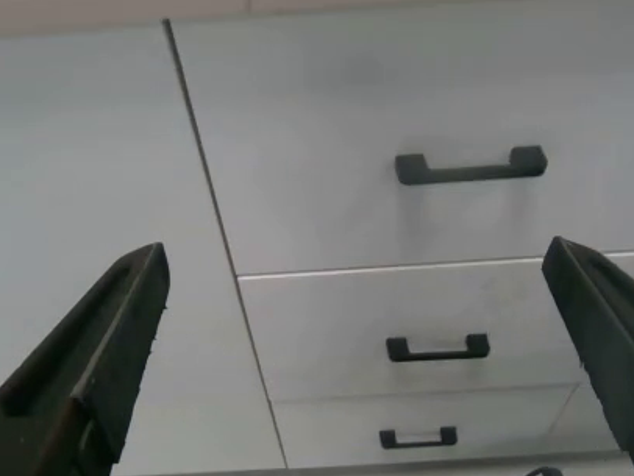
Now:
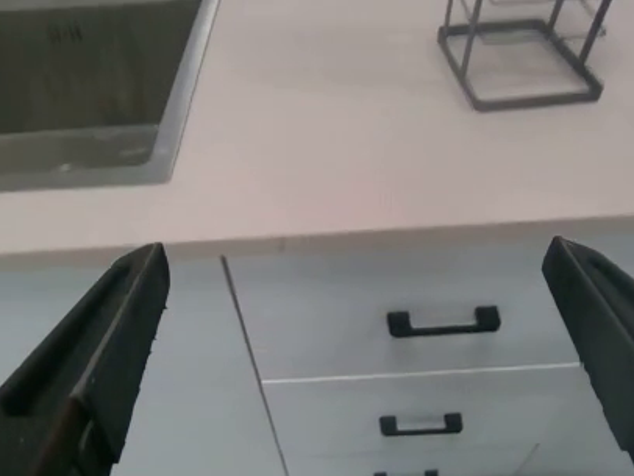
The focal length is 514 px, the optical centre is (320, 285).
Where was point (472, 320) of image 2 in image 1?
[507, 162]
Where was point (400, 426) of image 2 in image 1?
[412, 349]
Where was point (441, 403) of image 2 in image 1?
[463, 311]
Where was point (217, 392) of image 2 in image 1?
[182, 291]
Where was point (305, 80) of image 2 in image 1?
out of view
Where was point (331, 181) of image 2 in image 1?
out of view
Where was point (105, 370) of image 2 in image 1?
on the gripper
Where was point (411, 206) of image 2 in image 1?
out of view
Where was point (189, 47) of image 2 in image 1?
out of view
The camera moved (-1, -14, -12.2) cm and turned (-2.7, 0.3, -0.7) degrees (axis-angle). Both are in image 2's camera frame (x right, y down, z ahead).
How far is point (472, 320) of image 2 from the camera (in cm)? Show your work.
Same point in image 1: (507, 162)
Lens distortion: small
Corrected for the turn = (507, 162) rotated by (2.7, -0.3, 0.7) degrees = (508, 139)
Disparity in y = 139 - 320 = -181 px
Pixels from centre = 139 - 285 = -146 px
Depth = (focal length * move down - pixels from centre * move ahead) / disparity = (514 * (-14) - (-146) * (-12.2)) / (-181) = (-7196 - 1781.2) / (-181) = -8977.2 / (-181) = 49.6 cm
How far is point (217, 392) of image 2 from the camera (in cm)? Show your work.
Same point in image 1: (182, 291)
Lens distortion: small
Corrected for the turn = (182, 291) rotated by (2.7, -0.3, 0.7) degrees = (179, 265)
Disparity in y = 265 - 392 = -127 px
Pixels from centre = 265 - 285 = -20 px
Depth = (focal length * move down - pixels from centre * move ahead) / disparity = (514 * (-14) - (-20) * (-12.2)) / (-127) = (-7196 - 244) / (-127) = -7440 / (-127) = 58.6 cm
